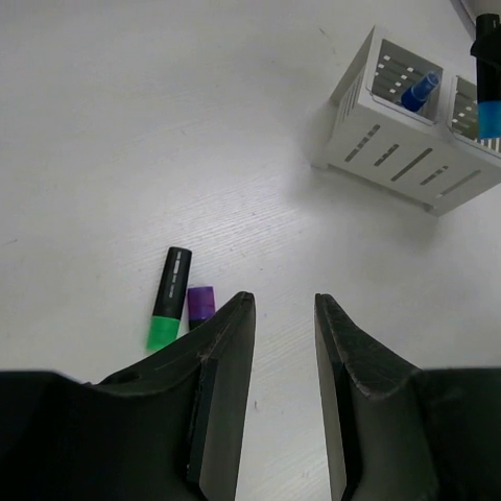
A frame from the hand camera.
How far should you strafe to line up with the purple-capped highlighter at (x=199, y=296)?
[A] right by 3.6 in
[B] left by 3.6 in
B
By how much, and which way, is the white two-compartment box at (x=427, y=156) off to the side of the gripper?
[A] right by 5.6 in
[B] left by 5.6 in
A
Is the purple-capped highlighter at (x=199, y=296) still farther away than 3.7 in along the line the tool tip is pointing?
[A] No
[B] Yes
B
How far does the hand have to reach forward to get level with the green-capped highlighter at (x=167, y=312)?
[A] 4.8 in
[B] 9.7 in
[C] 1.2 in
[D] 2.4 in
A
Gripper needs to go left or right to reach the green-capped highlighter at (x=167, y=312)?
[A] right
[B] left
B
